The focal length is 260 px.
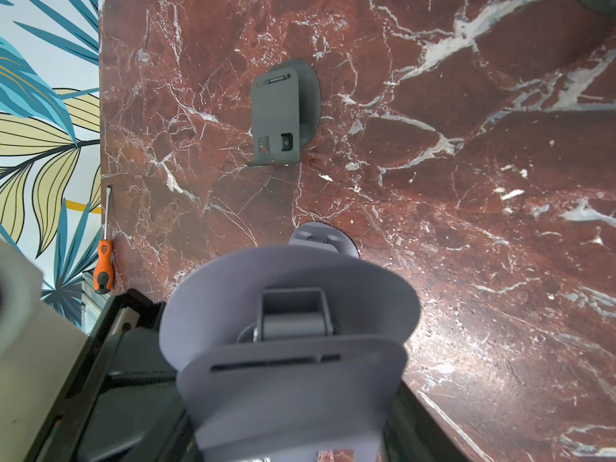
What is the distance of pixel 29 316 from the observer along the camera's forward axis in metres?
0.075

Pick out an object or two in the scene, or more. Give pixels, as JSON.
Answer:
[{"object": "lilac-grey phone stand", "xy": [289, 272]}]

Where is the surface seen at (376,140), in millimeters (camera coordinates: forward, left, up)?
(230, -59, 74)

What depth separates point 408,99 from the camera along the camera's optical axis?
0.214 m

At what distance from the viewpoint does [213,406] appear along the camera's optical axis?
6.6 centimetres

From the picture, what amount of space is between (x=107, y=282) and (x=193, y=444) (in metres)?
0.538

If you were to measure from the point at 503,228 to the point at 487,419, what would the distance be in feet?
0.465

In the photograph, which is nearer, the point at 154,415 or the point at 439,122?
the point at 154,415

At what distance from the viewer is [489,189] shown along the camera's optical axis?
0.197 m

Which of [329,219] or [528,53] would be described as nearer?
[528,53]

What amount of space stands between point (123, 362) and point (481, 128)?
25.2cm

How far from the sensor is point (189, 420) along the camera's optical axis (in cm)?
7.2

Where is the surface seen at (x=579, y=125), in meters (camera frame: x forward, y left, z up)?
(0.172, -0.169, 0.061)

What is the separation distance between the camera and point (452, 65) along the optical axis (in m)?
0.198

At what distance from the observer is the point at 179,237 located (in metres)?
0.380

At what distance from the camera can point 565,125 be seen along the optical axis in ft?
0.573

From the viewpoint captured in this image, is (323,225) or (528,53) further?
(323,225)

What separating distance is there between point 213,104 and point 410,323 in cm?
32.4
